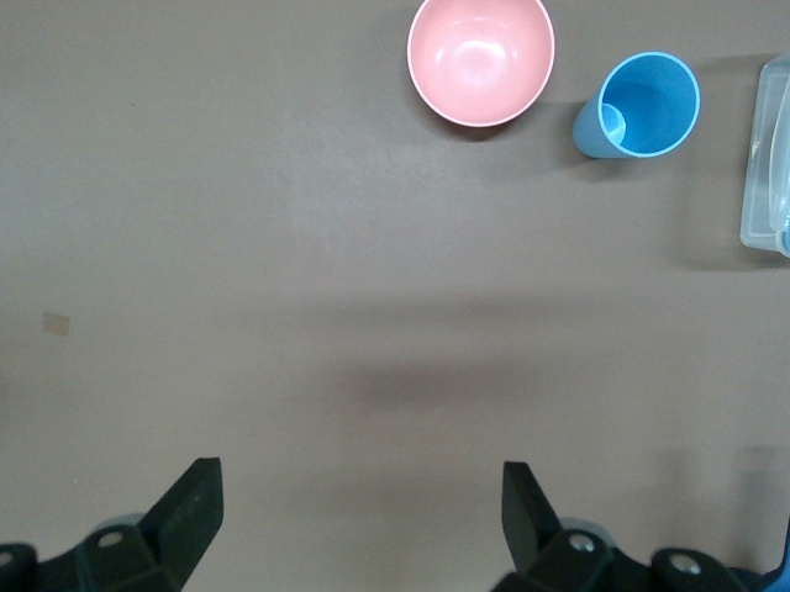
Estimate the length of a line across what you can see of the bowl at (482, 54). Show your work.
Physical size ≈ 13.3 cm
Edges: (409, 63), (552, 63)
Size in the image = 552 − 409 = 143 px
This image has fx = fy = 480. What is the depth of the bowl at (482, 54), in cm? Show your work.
Distance from the camera = focal length × physical size / size in the image = 480 × 13.3 / 143 = 44.6 cm
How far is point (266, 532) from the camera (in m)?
0.571
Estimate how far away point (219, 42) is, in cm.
49.1
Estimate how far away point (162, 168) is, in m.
0.511
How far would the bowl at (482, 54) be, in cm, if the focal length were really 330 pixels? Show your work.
Distance from the camera = focal length × physical size / size in the image = 330 × 13.3 / 143 = 30.7 cm
